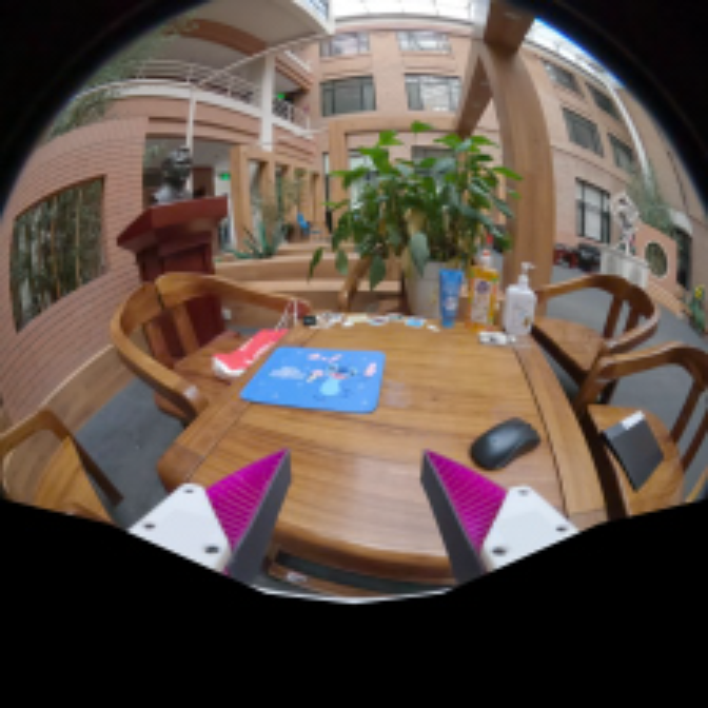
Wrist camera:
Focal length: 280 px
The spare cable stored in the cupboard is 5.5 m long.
Depth to the dark mouse at (510, 440), please.

32.6 cm

How far into the scene is the point at (380, 444), counting from the camera?

38.5 cm

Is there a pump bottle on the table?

Yes, a white one.

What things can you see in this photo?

There is a wooden table with a computer mouse, a blue mat and some bottles on it, plus wooden chairs, a leafy plant, a bust on a red stand and a pale statue.

The potted plant at (418, 207) is it farther from camera than the blue mouse mat at (320, 377)? Return a boolean.

true

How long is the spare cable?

5.5 m

How much is the distance from the surface at (301, 238) to the blue mouse mat at (320, 377)?

645.7 cm

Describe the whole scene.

A wooden table surrounded by wooden chairs stands in a tall courtyard-like space with brick walls and many windows. Several items lie on the table, and a big leafy plant rises behind it. Two gripper fingers with magenta inner faces reach in from the bottom of the view.

